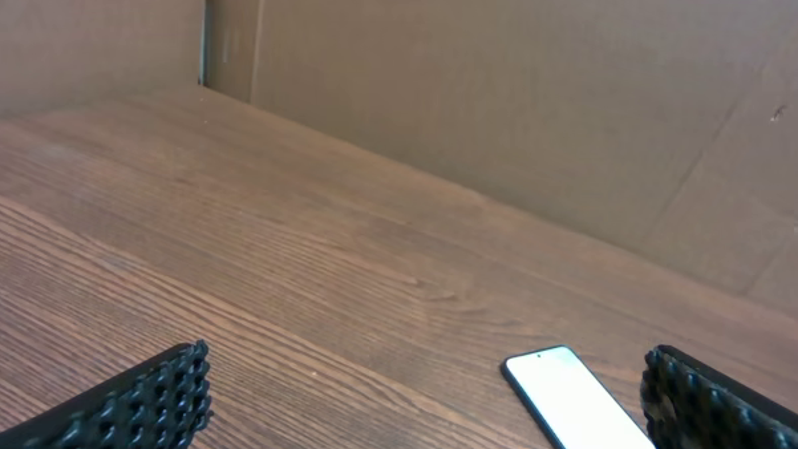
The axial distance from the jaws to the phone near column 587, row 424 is 13.7 cm.
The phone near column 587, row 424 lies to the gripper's right.
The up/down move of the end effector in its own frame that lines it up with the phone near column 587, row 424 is 19.2 cm down.
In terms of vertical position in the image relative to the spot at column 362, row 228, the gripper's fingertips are further down.
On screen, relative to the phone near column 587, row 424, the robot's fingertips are higher.
